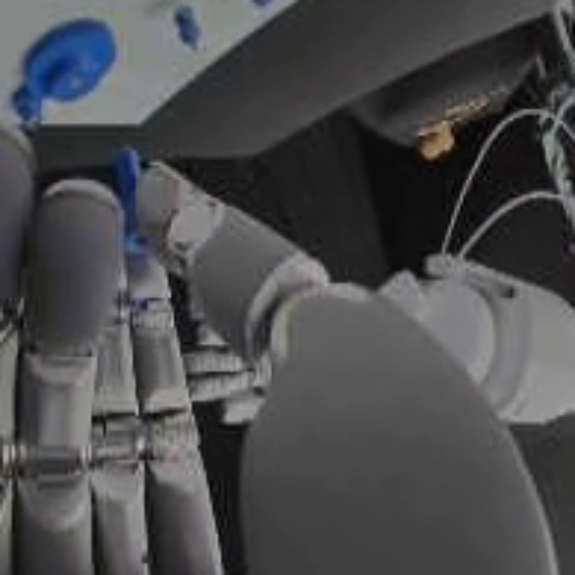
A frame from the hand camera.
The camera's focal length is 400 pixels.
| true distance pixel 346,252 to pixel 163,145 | 189 cm |
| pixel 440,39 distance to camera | 54 cm |
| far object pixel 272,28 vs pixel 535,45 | Pixel 535,45 |
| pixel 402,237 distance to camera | 321 cm |
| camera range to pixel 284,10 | 32 cm |
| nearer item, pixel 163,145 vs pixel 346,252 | Pixel 163,145 |
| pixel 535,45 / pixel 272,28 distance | 121 cm |
